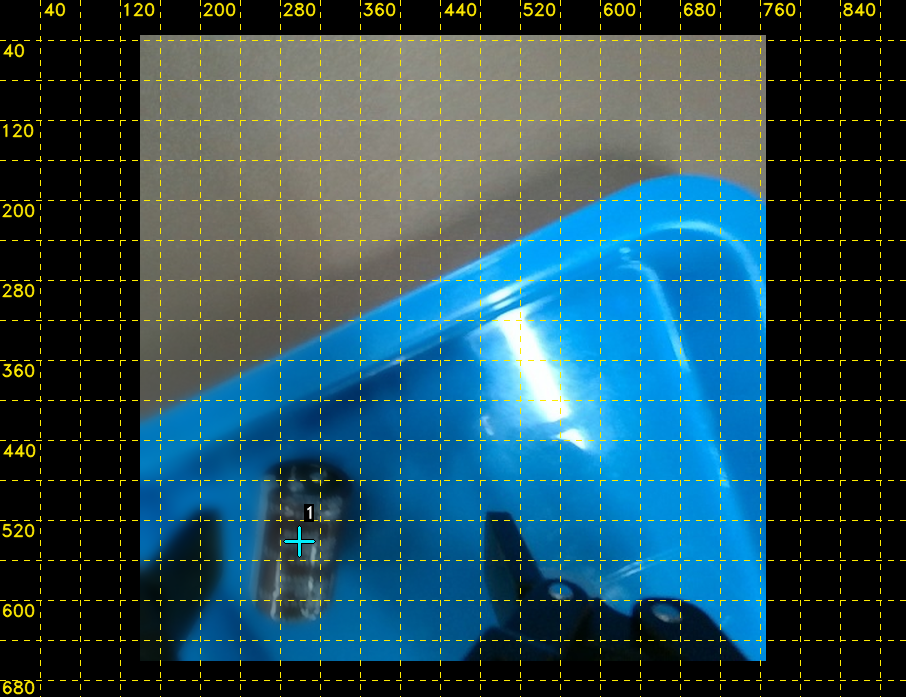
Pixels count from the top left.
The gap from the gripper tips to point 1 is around 0.017 meters.
